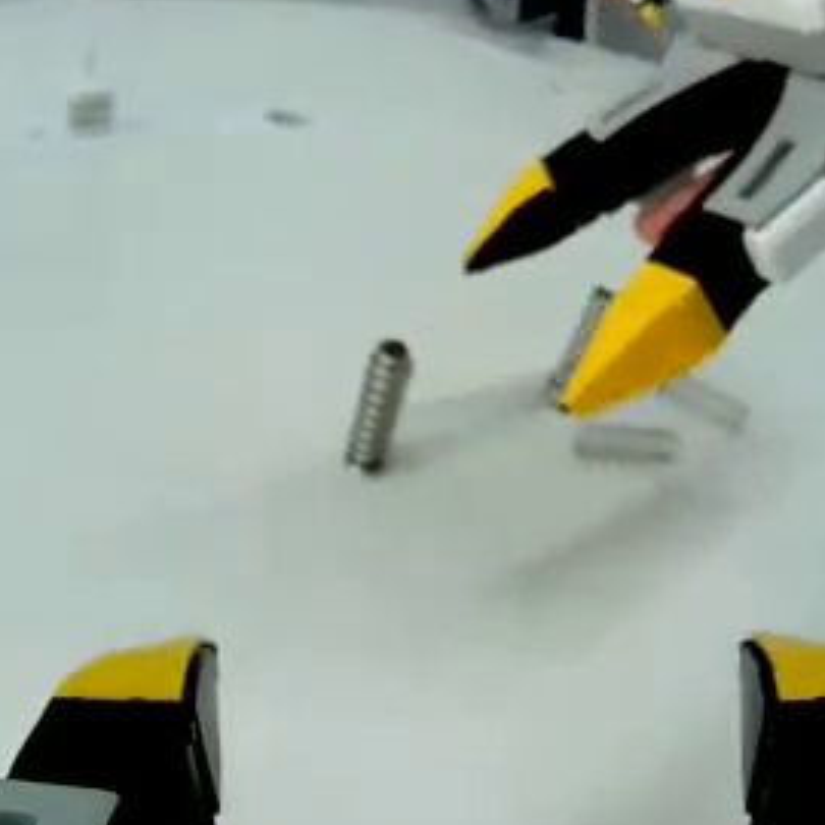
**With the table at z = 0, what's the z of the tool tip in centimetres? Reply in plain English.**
To bring its tips level with the table, the hand must descend 7.8 cm.

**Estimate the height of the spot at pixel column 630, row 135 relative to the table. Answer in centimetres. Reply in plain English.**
The spot at pixel column 630, row 135 is 13.5 cm above the table.

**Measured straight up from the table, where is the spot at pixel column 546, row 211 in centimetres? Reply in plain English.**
Relative to the table, the height of the spot at pixel column 546, row 211 is 9.9 cm.

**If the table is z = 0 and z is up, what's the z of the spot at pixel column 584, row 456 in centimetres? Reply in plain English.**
The spot at pixel column 584, row 456 is 0.0 cm above the table.

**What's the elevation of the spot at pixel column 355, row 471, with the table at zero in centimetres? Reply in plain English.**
Relative to the table, the height of the spot at pixel column 355, row 471 is 0.0 cm.

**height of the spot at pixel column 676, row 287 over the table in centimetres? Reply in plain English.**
The spot at pixel column 676, row 287 is 12.0 cm above the table.

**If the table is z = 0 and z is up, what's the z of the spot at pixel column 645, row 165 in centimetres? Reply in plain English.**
Relative to the table, the height of the spot at pixel column 645, row 165 is 12.6 cm.

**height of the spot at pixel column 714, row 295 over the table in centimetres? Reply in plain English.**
Relative to the table, the height of the spot at pixel column 714, row 295 is 12.2 cm.

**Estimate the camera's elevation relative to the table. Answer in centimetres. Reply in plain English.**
The lens's height over the table is 18.9 cm.

